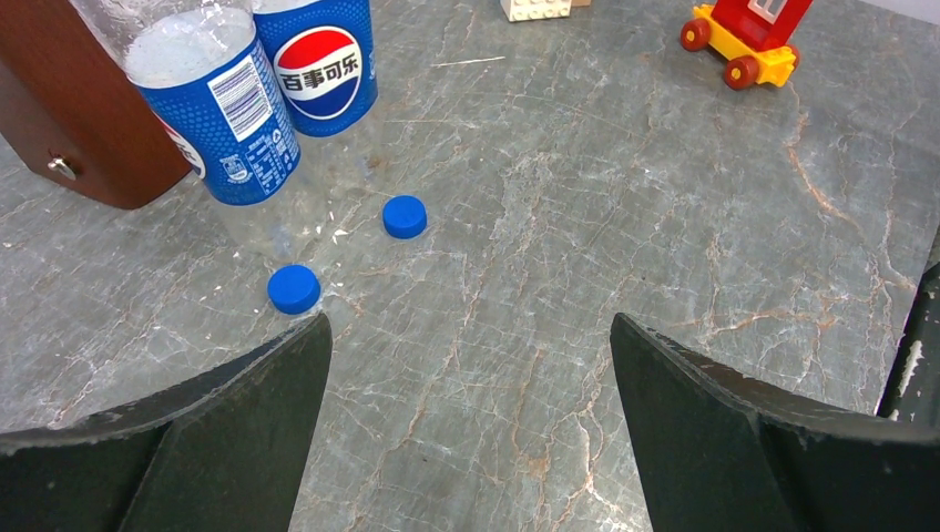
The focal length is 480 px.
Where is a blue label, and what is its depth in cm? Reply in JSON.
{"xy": [223, 111], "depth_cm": 21.5}
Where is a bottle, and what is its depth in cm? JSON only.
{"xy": [181, 43], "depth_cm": 18.8}
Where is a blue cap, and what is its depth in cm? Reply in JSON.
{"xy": [292, 285], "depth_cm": 29.5}
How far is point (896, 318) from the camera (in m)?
0.305
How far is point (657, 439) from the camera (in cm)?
11.2
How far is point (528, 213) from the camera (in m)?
0.346
